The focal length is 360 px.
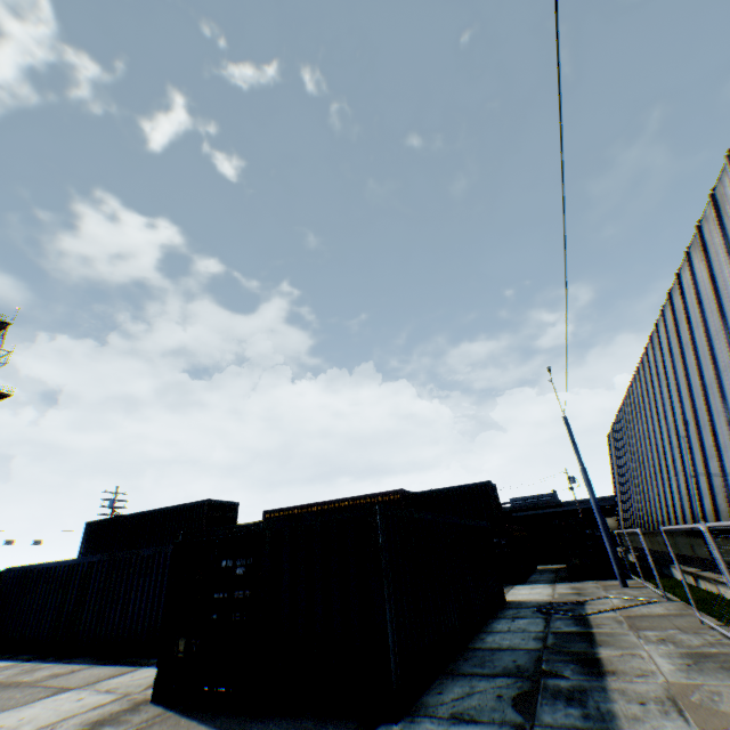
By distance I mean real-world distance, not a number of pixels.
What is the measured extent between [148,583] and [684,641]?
14690mm

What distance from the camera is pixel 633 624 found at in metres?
9.49

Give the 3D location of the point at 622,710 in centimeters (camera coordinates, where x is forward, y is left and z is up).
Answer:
(505, -356, -477)

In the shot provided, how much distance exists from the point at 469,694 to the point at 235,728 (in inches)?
148

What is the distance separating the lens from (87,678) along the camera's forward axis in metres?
9.30

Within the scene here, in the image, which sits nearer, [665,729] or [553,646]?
[665,729]

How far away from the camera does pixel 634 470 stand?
25938 mm

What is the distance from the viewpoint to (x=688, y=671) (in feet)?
20.2

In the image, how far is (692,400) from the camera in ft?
47.2

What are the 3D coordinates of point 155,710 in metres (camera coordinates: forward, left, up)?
(6.68, 3.83, -6.32)

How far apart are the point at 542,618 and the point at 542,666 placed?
4.98 meters

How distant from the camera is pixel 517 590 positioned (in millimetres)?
17922

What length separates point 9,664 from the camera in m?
11.8

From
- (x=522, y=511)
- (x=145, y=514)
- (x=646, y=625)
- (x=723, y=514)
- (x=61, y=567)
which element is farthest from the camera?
(x=522, y=511)

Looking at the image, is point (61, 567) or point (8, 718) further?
point (61, 567)

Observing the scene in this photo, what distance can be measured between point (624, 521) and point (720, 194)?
30463mm

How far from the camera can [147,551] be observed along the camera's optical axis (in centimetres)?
1265

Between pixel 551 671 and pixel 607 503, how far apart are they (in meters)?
58.3

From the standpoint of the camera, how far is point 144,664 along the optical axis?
1016cm

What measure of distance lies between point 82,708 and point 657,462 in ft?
81.8

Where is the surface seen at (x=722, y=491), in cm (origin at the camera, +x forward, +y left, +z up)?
(1200, -1176, -414)

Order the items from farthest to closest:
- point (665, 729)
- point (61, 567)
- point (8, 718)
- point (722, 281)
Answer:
point (61, 567), point (722, 281), point (8, 718), point (665, 729)

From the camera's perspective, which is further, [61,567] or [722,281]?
[61,567]
